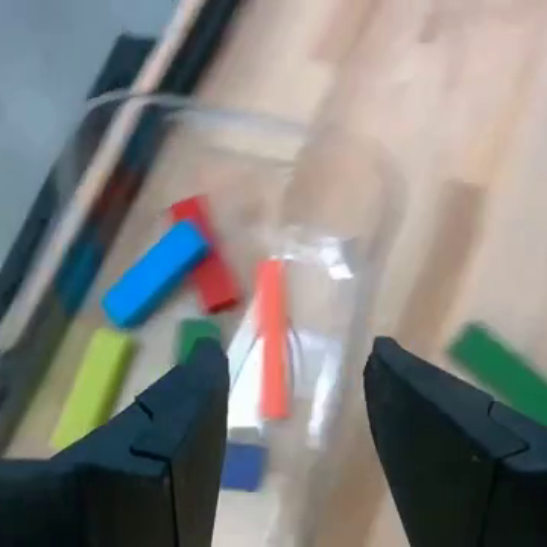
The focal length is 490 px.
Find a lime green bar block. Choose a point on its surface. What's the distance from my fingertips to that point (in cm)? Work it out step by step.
Where the fingertips would meet: at (295, 364), depth ≈ 11.0 cm
Lime green bar block: at (90, 400), depth ≈ 29.7 cm
Forward = object depth − fingertip depth = 29.7 − 11.0 = 18.7 cm
Right of the fingertips ≈ -10.6 cm
Down from the fingertips ≈ 5.5 cm
Straight-line distance = √(forward² + right² + down²) = √(18.7² + (-10.6)² + 5.5²) = 22.2 cm
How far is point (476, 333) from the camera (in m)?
0.284
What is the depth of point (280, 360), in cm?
27.7
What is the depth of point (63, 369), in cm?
32.0
